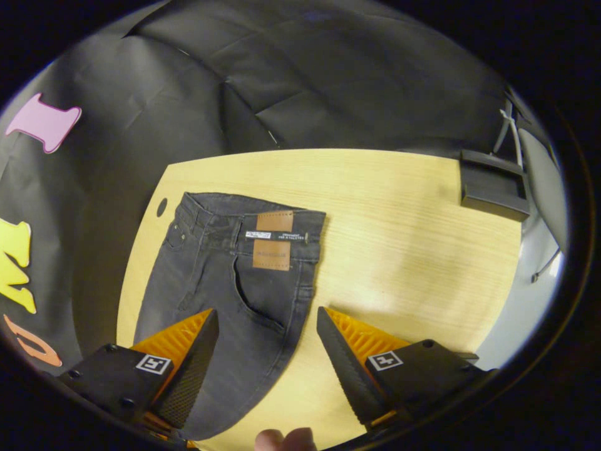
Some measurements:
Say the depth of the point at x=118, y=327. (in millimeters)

388 mm

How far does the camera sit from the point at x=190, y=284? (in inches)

9.3 in

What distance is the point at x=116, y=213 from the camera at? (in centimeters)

40.8 cm

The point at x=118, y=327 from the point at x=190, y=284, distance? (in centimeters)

58.4 cm

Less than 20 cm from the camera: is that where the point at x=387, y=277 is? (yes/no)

yes

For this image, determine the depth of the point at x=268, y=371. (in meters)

0.148 m

